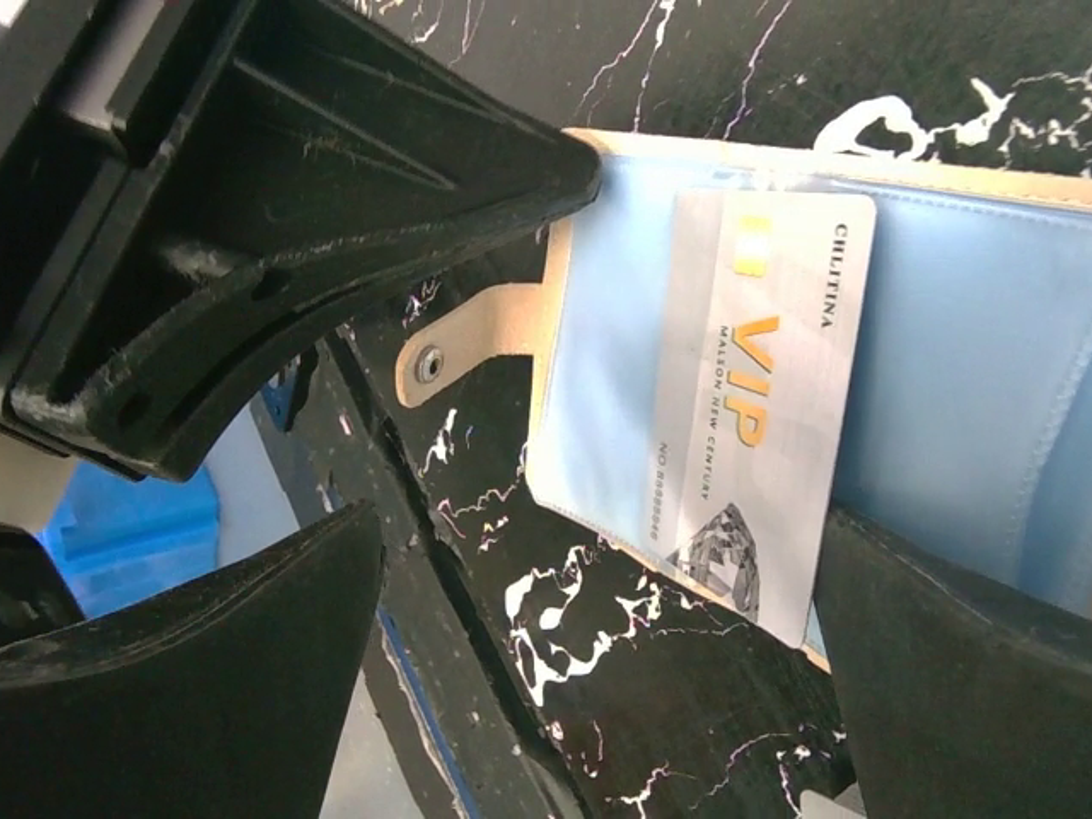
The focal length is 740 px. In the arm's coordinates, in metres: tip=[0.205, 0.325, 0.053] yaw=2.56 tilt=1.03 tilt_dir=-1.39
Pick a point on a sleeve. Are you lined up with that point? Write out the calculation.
Sleeve: at (990, 377)
Spot straight below the gripper: (694, 482)
Gap right in the picture ≈ 0.063 m
Gap up in the picture ≈ 0.031 m
Picture right, in the arm's axes = (cos(yaw), sin(yaw)) = (cos(2.56), sin(2.56)) = (-0.836, 0.549)
Picture up, in the arm's axes = (-sin(yaw), cos(yaw)) = (-0.549, -0.836)
Move = gap right * picture right + gap up * picture up = 0.063 * (-0.836, 0.549) + 0.031 * (-0.549, -0.836) = (-0.070, 0.009) m
Target = tip + move = (0.205, 0.325) + (-0.070, 0.009) = (0.135, 0.334) m
Length of the move = sqrt((-0.070)^2 + 0.009^2) = 0.071 m
Lined up (within 0.02 m)? 0.071 >= 0.02, so no
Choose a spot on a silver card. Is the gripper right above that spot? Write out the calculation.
Silver card: at (756, 393)
Spot straight below the gripper: (694, 482)
Gap right in the picture ≈ 0.018 m
Gap up in the picture ≈ 0.023 m
Picture right, in the arm's axes = (cos(yaw), sin(yaw)) = (cos(2.56), sin(2.56)) = (-0.836, 0.549)
Picture up, in the arm's axes = (-sin(yaw), cos(yaw)) = (-0.549, -0.836)
Move = gap right * picture right + gap up * picture up = 0.018 * (-0.836, 0.549) + 0.023 * (-0.549, -0.836) = (-0.028, -0.009) m
Target = tip + move = (0.205, 0.325) + (-0.028, -0.009) = (0.177, 0.316) m
Length of the move = sqrt((-0.028)^2 + (-0.009)^2) = 0.029 m
Lined up (within 0.02 m)? 0.029 >= 0.02, so no
